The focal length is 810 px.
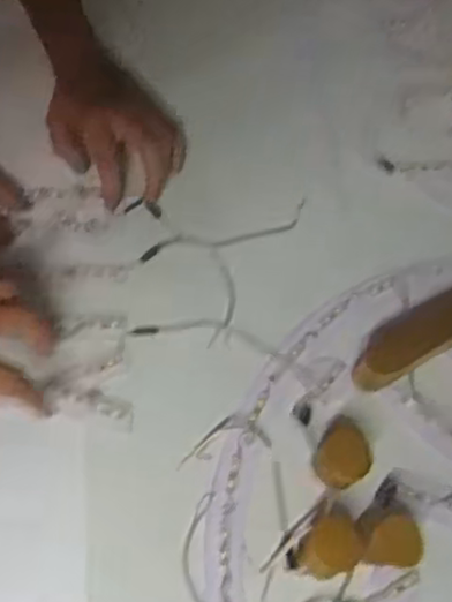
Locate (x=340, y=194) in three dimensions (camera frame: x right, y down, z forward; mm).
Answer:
(100, -95, 719)

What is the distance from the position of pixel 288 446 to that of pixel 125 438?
0.391ft

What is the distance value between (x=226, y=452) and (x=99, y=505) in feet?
0.320

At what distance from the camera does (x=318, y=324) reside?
0.660 m

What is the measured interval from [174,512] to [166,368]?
10.4cm

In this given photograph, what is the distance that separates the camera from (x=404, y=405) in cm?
64.0

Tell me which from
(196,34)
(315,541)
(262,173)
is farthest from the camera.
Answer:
(196,34)

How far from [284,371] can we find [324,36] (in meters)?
0.362

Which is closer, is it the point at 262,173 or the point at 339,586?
the point at 339,586

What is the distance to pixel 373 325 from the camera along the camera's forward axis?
0.664 metres

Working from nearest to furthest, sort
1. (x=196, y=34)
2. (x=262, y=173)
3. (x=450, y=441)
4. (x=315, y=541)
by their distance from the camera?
(x=315, y=541) → (x=450, y=441) → (x=262, y=173) → (x=196, y=34)

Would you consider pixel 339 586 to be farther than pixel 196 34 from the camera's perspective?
No

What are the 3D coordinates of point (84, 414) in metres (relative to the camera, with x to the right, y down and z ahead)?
(-0.104, 0.082, 0.600)

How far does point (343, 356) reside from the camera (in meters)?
0.650

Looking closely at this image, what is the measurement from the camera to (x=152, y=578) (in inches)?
22.55

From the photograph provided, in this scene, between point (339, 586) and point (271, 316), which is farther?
point (271, 316)

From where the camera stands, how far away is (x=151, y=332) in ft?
2.096

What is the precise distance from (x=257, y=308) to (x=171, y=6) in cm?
34.7

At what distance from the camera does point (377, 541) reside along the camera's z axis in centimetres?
57.9

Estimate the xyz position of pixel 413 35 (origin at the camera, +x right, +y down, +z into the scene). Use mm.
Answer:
(185, -264, 800)

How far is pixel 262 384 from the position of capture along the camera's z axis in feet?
2.072

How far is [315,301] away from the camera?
26.28 inches
